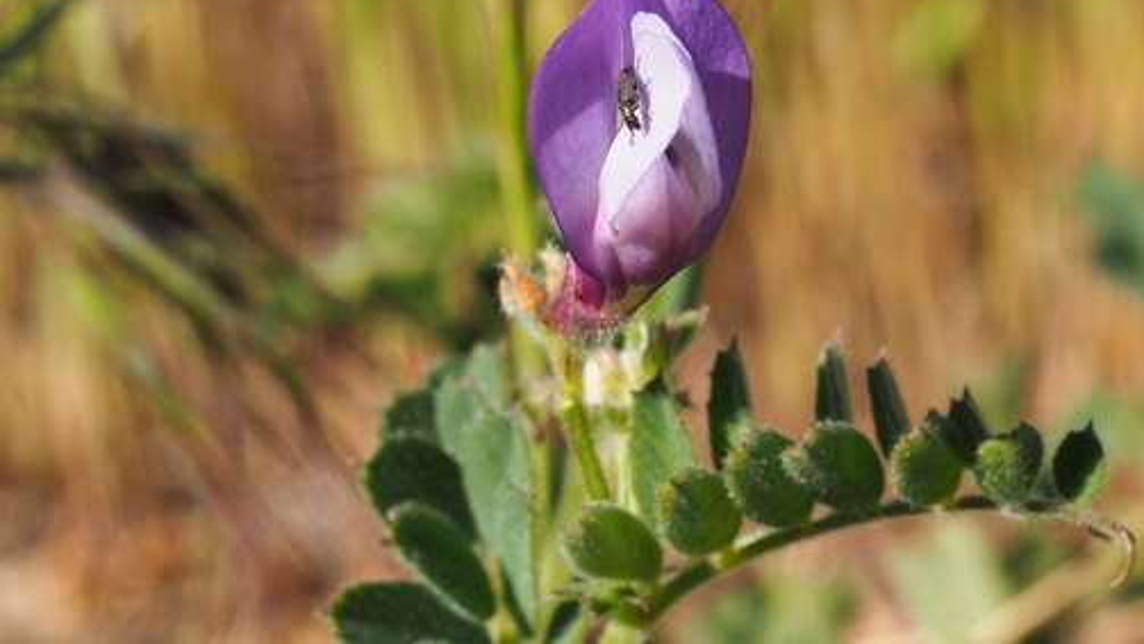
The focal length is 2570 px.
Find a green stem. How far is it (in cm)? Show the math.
Pixel: (851, 519)
Opposite edges: (642, 606), (1124, 529)
Apparent size = √((1124 - 642)² + (606 - 529)²) = 488 px
True size ≈ 2.9 cm
Depth = focal length · true size / apparent size = 2570 · 2.9 / 488 = 15.3 cm
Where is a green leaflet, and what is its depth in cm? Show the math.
Pixel: (492, 465)
Opposite edges: (467, 360), (531, 617)
Apparent size = √((531 - 467)² + (617 - 360)²) = 265 px
True size ≈ 1.7 cm
Depth = focal length · true size / apparent size = 2570 · 1.7 / 265 = 16.5 cm
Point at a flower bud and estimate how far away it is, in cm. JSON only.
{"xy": [640, 133], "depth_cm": 13.8}
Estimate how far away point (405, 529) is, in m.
0.157
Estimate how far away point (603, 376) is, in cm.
15.2
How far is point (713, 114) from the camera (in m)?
0.138
